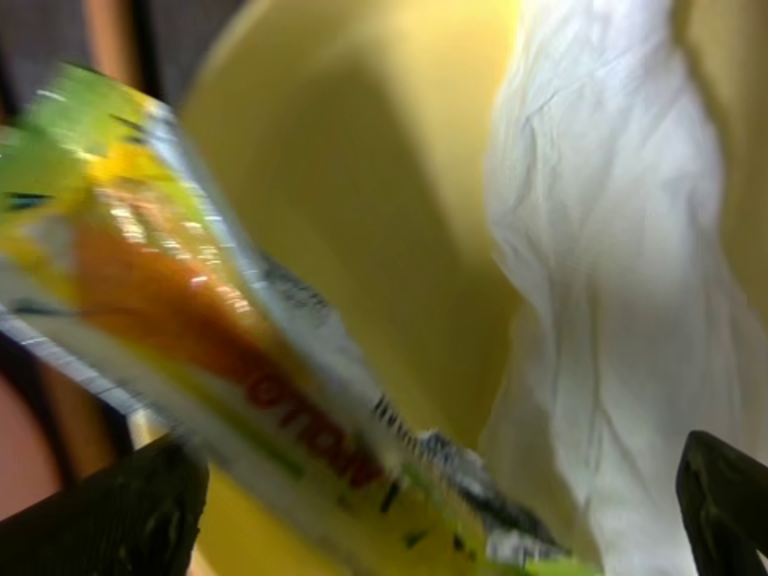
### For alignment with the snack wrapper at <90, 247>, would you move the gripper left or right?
Left

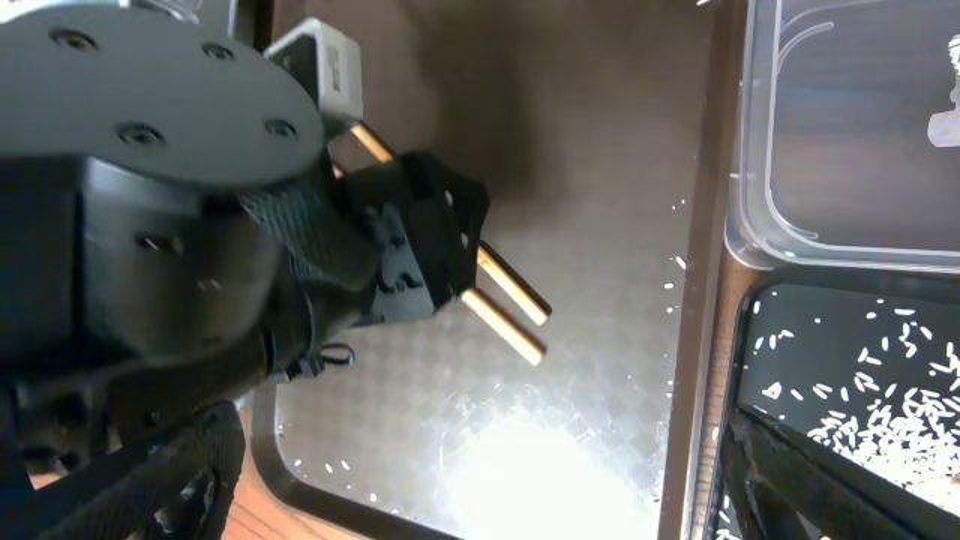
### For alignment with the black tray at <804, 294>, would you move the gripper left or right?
Right

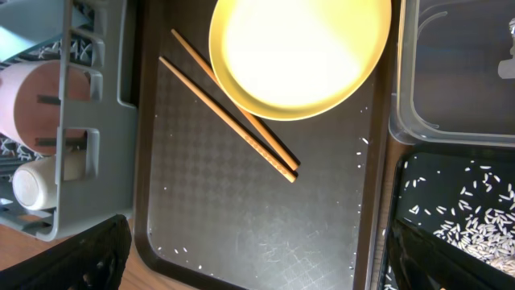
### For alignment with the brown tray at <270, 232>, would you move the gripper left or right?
Right

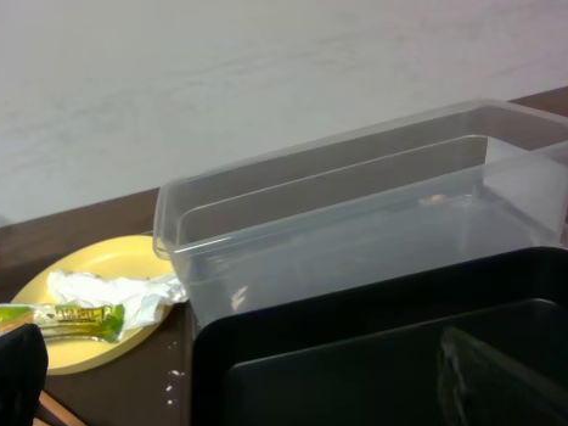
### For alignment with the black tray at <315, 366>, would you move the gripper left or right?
Right

